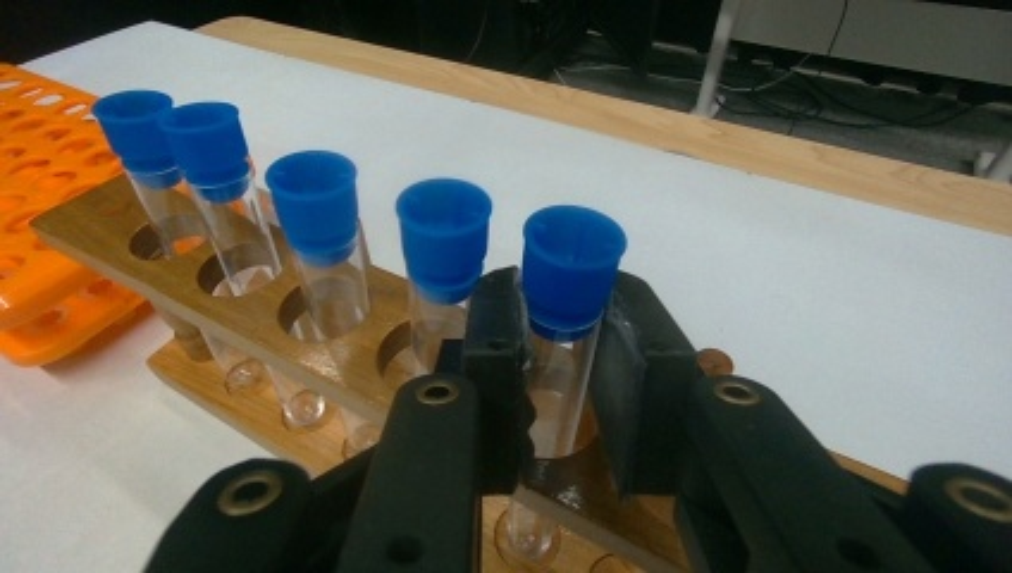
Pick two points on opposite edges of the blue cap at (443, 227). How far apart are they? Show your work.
Actual size ≈ 1.8 cm
Edge pixels: (443, 180), (443, 302)
Size in the image = 302 − 180 = 122 px
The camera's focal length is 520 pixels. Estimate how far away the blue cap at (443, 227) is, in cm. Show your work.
Depth = focal length × actual size / size in the image = 520 × 1.8 / 122 = 7.7 cm
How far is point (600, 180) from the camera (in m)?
0.312
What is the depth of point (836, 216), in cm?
28.3
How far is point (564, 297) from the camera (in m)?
0.075
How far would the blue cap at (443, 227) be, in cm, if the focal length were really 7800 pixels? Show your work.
Depth = focal length × actual size / size in the image = 7800 × 1.8 / 122 = 115.1 cm
